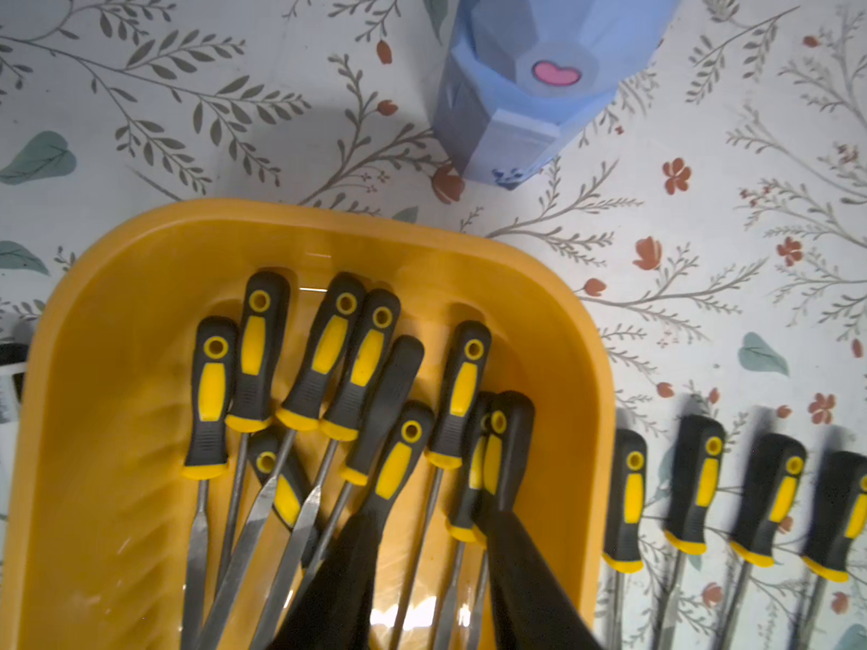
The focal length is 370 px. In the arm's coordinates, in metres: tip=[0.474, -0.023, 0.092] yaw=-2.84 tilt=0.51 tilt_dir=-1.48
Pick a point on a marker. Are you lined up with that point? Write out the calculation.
Marker: pixel (6, 388)
Going straight down, the gripper lands at: (410, 456)
Gap right in the picture ≈ -0.154 m
Gap up in the picture ≈ 0.029 m
Picture right, in the arm's axes = (cos(yaw), sin(yaw)) = (cos(-2.84), sin(-2.84)) = (-0.955, -0.297)
Picture up, in the arm's axes = (-sin(yaw), cos(yaw)) = (0.297, -0.955)
Move = gap right * picture right + gap up * picture up = -0.154 * (-0.955, -0.297) + 0.029 * (0.297, -0.955) = (0.156, 0.018) m
Goal = tip + move = (0.474, -0.023) + (0.156, 0.018) = (0.630, -0.005) m
Distance to move = sqrt(0.156^2 + 0.018^2) = 0.157 m
Lined up (within 0.02 m)? 0.157 >= 0.02, so no
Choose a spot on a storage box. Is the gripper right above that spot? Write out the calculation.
Storage box: pixel (94, 348)
Going straight down, the gripper lands at: (410, 456)
Gap right in the picture ≈ -0.096 m
Gap up in the picture ≈ 0.045 m
Picture right, in the arm's axes = (cos(yaw), sin(yaw)) = (cos(-2.84), sin(-2.84)) = (-0.955, -0.297)
Picture up, in the arm's axes = (-sin(yaw), cos(yaw)) = (0.297, -0.955)
Move = gap right * picture right + gap up * picture up = -0.096 * (-0.955, -0.297) + 0.045 * (0.297, -0.955) = (0.105, -0.014) m
Goal = tip + move = (0.474, -0.023) + (0.105, -0.014) = (0.579, -0.037) m
Distance to move = sqrt(0.105^2 + (-0.014)^2) = 0.106 m
Lined up (within 0.02 m)? 0.106 >= 0.02, so no
